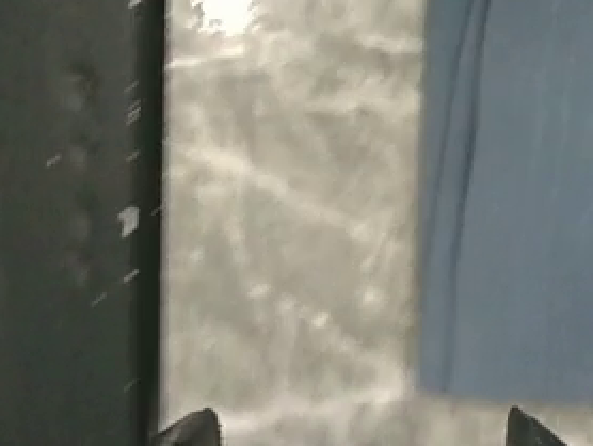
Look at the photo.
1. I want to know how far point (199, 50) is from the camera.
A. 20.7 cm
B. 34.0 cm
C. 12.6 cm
A
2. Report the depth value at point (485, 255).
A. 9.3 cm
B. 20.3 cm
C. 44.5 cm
B
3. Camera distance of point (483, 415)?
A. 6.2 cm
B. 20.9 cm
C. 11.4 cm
B
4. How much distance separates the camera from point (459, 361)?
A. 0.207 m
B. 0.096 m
A
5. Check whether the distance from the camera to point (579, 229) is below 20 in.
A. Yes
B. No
A
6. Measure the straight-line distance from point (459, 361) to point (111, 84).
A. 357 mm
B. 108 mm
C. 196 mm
B
